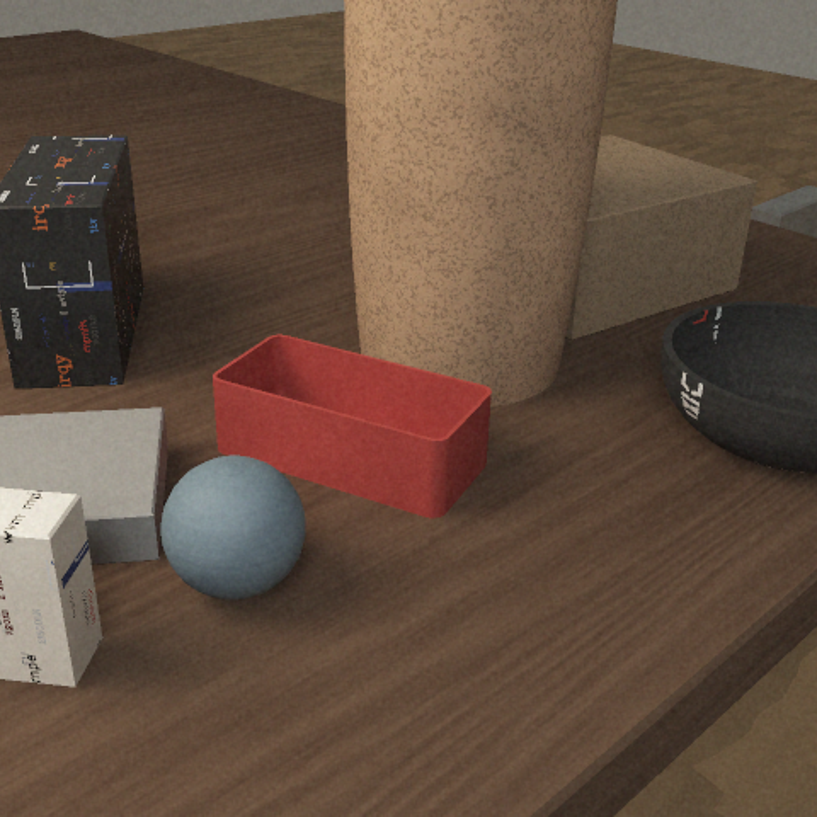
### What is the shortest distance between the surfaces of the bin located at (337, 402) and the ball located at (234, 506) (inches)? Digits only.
1.5

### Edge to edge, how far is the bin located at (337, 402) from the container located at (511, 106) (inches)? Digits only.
1.0

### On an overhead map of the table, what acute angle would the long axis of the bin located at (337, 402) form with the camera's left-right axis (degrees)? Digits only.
27

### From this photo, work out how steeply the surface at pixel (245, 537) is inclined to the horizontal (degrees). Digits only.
64

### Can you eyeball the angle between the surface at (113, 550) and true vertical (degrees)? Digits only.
0

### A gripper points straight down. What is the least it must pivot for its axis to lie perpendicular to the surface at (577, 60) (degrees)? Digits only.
89

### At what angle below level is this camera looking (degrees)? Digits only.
29

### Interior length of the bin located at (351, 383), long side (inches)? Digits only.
3.6

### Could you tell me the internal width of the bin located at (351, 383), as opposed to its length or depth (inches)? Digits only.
1.6

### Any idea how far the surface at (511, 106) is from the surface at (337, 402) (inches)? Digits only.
5.1

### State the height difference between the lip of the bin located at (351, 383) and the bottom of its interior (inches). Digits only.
1.1

